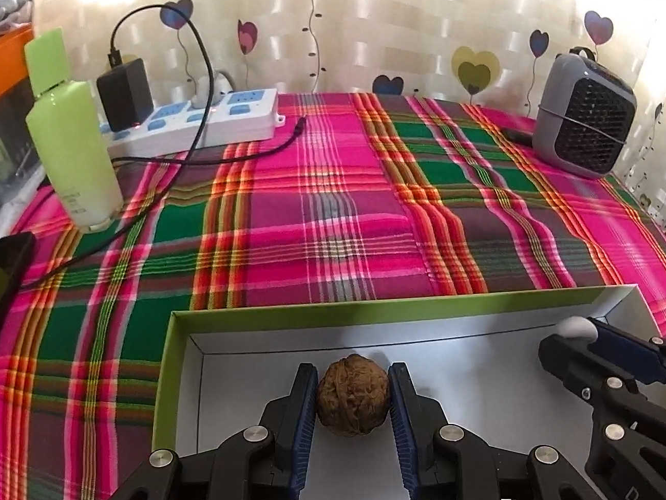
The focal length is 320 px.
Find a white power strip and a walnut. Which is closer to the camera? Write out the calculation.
White power strip: pixel (194, 119), depth ≈ 22.1 cm
Walnut: pixel (352, 397), depth ≈ 10.2 cm
Comparison: 10.2 < 22.1
Closer: walnut
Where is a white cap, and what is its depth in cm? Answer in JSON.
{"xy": [576, 326], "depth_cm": 12.1}
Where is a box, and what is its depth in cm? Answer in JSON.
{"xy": [300, 310], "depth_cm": 11.1}
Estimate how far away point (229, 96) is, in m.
0.252
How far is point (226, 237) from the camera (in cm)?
17.3
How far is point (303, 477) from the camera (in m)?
0.074
